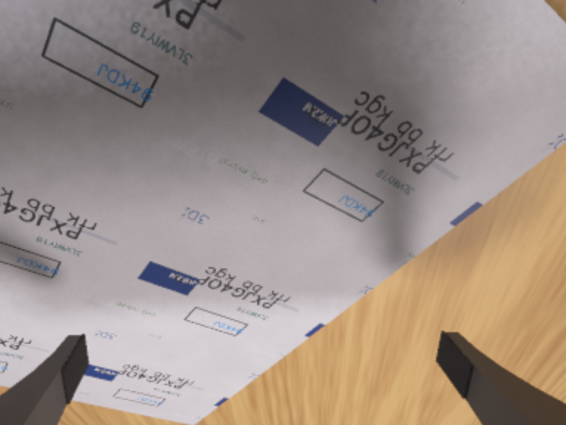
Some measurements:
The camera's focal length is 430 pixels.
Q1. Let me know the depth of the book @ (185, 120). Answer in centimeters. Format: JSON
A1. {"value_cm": 9.9}

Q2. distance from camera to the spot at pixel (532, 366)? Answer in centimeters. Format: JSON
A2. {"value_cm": 24.1}

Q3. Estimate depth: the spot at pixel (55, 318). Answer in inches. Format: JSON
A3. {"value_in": 5.5}

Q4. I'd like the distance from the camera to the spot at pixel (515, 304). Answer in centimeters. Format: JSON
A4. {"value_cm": 19.8}

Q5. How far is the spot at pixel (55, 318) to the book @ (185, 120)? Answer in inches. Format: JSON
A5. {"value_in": 3.6}

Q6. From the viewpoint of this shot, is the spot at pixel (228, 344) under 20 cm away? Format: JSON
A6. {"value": true}

